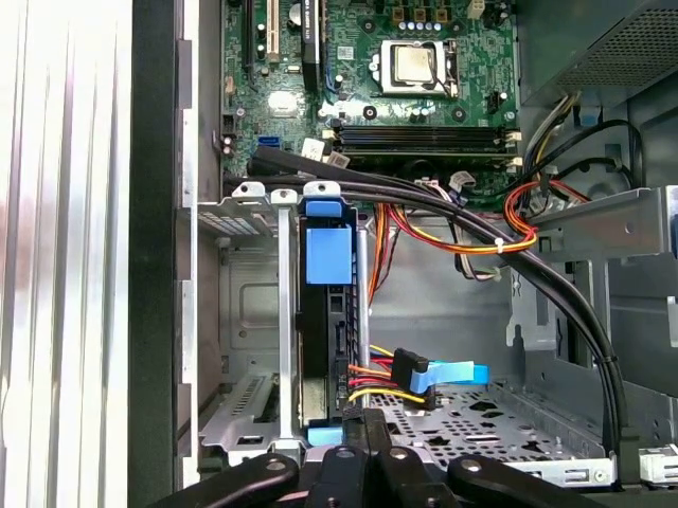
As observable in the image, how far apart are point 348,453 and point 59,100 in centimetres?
38.6

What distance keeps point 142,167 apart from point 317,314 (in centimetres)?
10.0

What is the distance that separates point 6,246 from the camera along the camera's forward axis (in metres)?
0.34

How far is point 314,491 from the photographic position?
93 mm

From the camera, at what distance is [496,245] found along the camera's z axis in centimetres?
25.8

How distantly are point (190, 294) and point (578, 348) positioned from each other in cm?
31.4

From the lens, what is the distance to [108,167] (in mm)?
350

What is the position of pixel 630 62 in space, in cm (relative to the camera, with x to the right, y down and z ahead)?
(20.5, -13.8, 29.1)

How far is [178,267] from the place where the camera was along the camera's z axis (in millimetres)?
179

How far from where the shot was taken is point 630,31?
0.830 ft

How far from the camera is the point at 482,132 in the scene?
0.34m

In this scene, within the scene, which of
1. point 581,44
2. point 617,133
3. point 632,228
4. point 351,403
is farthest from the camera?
point 617,133

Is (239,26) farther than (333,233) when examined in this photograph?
Yes

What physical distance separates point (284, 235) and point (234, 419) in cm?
10.6

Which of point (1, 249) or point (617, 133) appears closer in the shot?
point (1, 249)

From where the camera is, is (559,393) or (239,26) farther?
(239,26)

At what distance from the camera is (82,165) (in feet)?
1.14

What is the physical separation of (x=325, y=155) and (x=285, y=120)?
1.90 inches

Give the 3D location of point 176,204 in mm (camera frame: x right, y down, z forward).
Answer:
(-70, -23, 178)

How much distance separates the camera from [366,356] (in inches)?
7.93

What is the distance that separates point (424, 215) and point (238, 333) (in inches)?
7.18

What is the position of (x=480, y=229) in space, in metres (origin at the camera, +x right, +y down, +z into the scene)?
(0.092, -0.020, 0.274)

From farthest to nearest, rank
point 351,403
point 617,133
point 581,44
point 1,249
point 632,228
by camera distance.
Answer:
point 617,133 → point 1,249 → point 581,44 → point 632,228 → point 351,403
